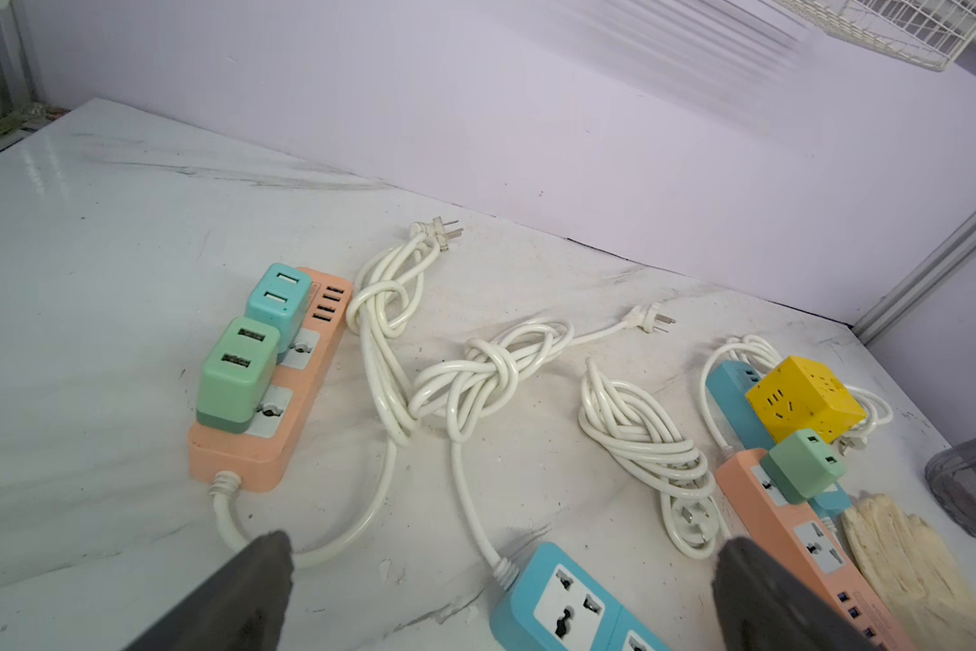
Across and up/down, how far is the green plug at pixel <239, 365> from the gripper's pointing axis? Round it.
left 14 centimetres, down 4 centimetres

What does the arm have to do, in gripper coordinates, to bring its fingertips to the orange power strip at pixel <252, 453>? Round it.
left 14 centimetres, down 9 centimetres, forward 12 centimetres

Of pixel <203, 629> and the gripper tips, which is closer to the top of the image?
the gripper tips

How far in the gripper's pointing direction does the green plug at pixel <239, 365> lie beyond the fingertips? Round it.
13 centimetres

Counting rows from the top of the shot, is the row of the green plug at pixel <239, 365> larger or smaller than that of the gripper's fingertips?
smaller

